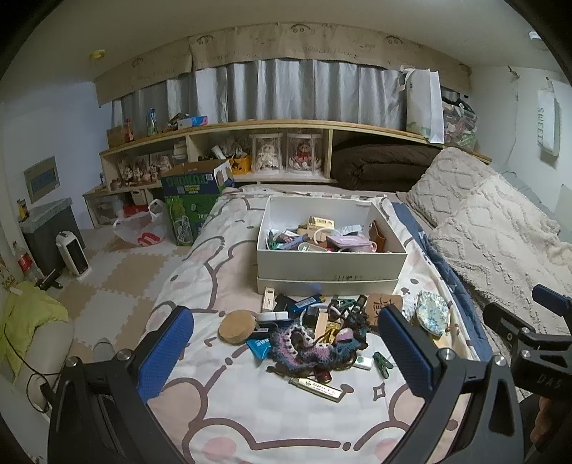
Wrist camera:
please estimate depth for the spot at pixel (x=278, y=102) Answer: roughly 1.046 m
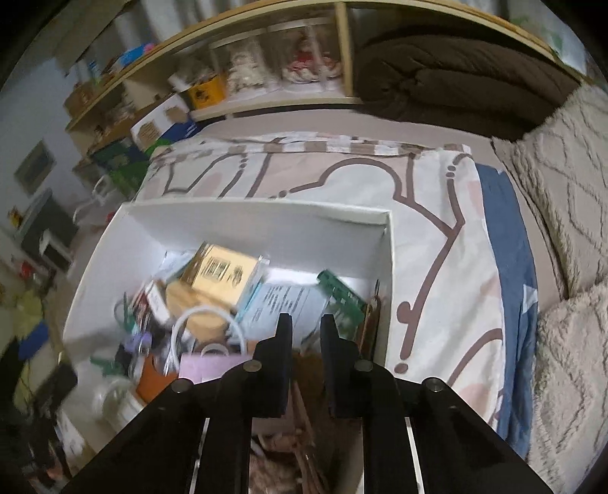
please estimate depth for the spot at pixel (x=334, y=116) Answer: roughly 0.441 m
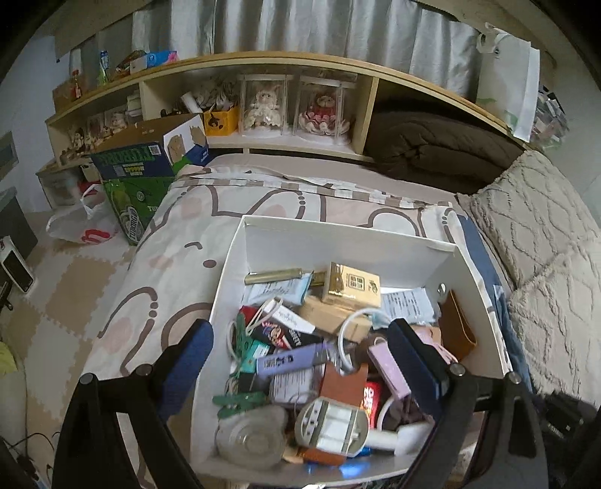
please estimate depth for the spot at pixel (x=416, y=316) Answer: roughly 0.260 m
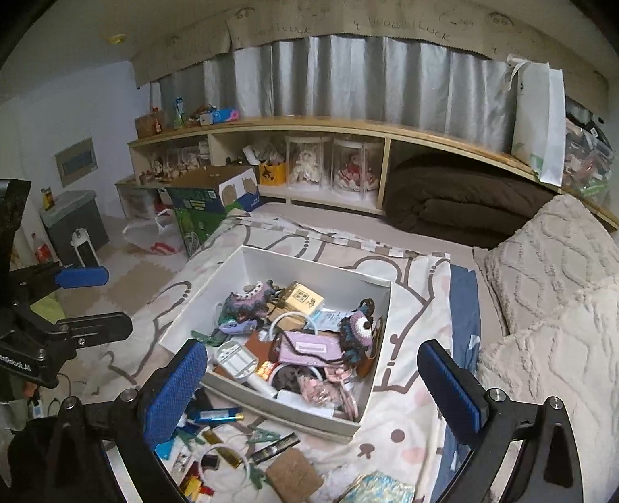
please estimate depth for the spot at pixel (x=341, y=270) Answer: roughly 0.442 m
